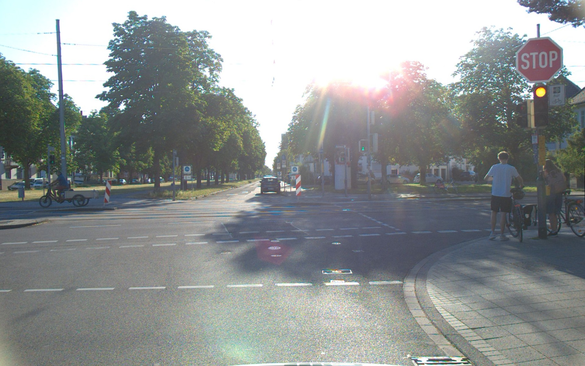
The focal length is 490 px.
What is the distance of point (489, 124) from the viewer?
33726mm

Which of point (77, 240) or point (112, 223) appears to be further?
point (112, 223)

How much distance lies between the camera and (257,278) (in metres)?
7.50

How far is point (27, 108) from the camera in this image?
184ft

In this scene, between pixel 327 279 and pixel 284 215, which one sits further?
pixel 284 215

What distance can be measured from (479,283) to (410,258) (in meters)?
2.42

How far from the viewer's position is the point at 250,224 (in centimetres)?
1493

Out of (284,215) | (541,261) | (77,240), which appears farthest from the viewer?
(284,215)

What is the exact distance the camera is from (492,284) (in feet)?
22.0

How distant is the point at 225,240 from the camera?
1164 cm

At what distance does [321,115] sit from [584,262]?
1440 inches

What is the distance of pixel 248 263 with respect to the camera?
29.0 feet

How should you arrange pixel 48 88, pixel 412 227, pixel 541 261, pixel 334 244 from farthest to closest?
pixel 48 88
pixel 412 227
pixel 334 244
pixel 541 261

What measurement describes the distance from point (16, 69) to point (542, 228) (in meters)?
62.4

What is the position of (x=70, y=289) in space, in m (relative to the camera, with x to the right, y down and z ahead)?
(-3.14, 1.44, 6.79)

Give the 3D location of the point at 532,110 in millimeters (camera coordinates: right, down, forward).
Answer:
(16748, -4705, 34996)

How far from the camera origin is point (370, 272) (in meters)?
7.92

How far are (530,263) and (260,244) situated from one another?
5.51 meters

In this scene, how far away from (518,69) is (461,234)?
397 cm

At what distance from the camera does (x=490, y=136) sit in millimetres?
33267

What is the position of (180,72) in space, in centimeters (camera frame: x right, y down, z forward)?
(-862, -758, 3638)

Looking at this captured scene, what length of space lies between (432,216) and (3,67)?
5569 cm

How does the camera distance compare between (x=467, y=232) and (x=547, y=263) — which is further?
(x=467, y=232)
